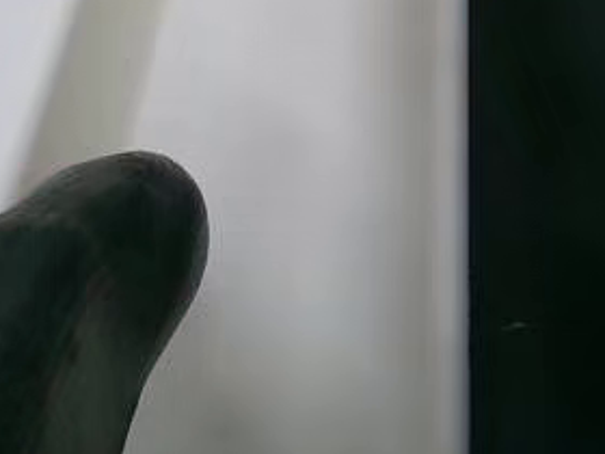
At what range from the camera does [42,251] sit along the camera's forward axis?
0.072 meters

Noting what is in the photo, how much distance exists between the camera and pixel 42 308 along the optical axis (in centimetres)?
6.7

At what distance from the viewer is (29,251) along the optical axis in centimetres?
7.2

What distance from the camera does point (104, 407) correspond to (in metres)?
0.075

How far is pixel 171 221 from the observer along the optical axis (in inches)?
3.57

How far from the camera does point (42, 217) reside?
0.077m

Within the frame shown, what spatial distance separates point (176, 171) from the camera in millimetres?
98

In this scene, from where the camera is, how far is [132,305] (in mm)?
80

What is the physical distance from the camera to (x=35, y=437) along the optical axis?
63mm
